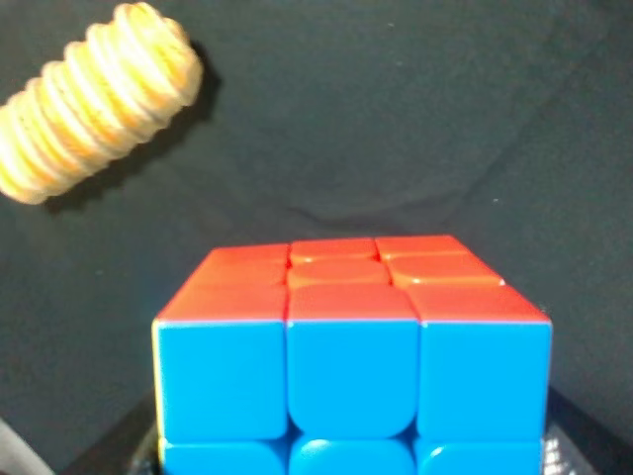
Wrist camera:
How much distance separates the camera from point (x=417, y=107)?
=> I'd estimate 32.7cm.
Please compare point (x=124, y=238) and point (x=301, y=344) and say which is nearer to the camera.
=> Point (x=301, y=344), it seems.
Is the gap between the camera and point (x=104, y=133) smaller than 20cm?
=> no
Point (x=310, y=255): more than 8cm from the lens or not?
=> yes
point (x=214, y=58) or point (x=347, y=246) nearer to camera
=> Point (x=347, y=246), by the look of it.
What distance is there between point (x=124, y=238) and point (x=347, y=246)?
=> I'd say 27.2cm.
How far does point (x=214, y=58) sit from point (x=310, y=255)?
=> 25.7cm or so.
